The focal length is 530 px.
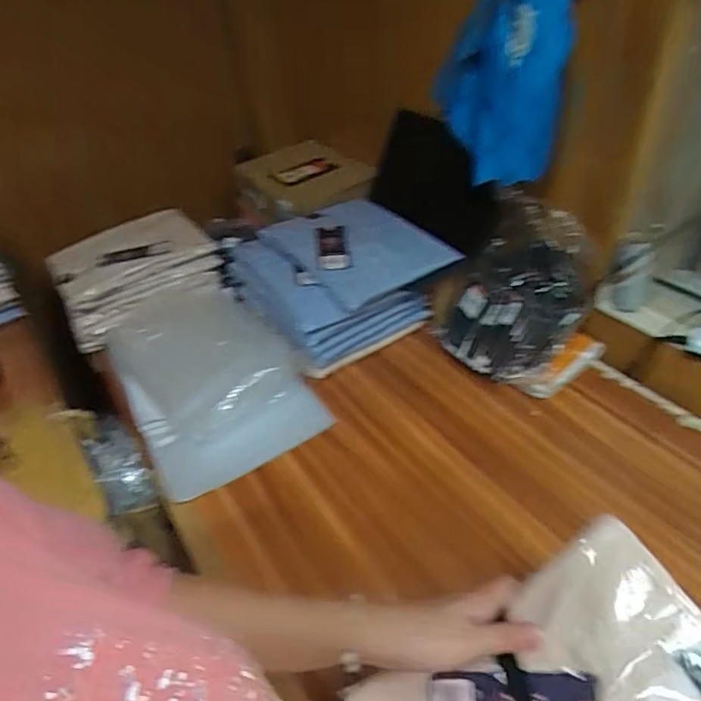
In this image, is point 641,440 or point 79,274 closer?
point 641,440

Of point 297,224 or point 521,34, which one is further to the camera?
point 297,224

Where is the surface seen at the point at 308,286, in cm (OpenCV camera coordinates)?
(-6.3, -9.5, 79.0)

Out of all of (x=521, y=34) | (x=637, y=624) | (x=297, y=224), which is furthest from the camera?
(x=297, y=224)

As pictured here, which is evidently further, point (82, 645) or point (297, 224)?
point (297, 224)

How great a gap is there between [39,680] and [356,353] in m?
0.670

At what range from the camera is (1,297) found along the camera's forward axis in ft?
3.170

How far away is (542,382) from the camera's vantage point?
2.504 feet

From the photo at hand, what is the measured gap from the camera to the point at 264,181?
3.506ft

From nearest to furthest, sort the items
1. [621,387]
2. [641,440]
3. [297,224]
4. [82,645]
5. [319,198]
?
[82,645] → [641,440] → [621,387] → [297,224] → [319,198]

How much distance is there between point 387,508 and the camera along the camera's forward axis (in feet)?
2.083

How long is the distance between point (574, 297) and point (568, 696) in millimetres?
517

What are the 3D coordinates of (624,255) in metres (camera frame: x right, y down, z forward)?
(0.364, -0.126, 0.703)

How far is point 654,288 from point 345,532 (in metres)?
0.537

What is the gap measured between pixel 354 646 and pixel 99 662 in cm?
20.1

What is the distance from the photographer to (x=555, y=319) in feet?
2.361

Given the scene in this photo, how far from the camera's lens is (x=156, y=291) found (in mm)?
910

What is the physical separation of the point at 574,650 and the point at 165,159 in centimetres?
127.4

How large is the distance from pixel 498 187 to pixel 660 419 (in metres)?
0.370

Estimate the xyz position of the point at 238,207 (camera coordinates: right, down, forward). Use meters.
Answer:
(-0.250, -0.319, 1.178)

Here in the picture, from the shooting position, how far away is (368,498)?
64.9 cm

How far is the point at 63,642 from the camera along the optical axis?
0.206 metres

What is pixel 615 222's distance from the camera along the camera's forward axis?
0.749 meters
